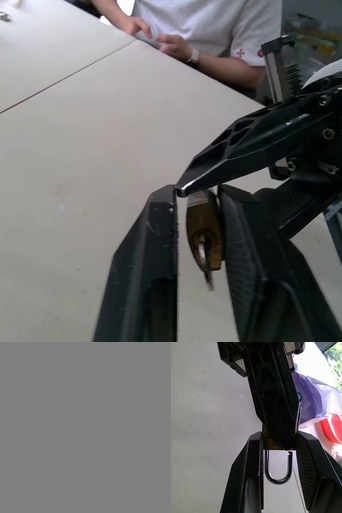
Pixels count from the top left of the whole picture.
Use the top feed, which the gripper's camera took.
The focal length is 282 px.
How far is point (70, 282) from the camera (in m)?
0.162
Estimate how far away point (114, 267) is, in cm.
6.4
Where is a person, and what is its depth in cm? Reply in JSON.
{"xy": [207, 29], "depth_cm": 77.7}
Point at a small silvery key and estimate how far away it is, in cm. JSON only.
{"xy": [207, 267], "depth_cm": 8.4}
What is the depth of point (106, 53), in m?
0.446
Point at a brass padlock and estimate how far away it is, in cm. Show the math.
Position in the image: (203, 223)
Edges: (198, 192), (211, 271)
Apparent span = sqrt((211 - 198)^2 + (271 - 192)^2) = 80 px
Actual span: about 2.5 cm
Distance from the camera = focal length * actual span / apparent span = 282 * 2.5 / 80 = 8.8 cm
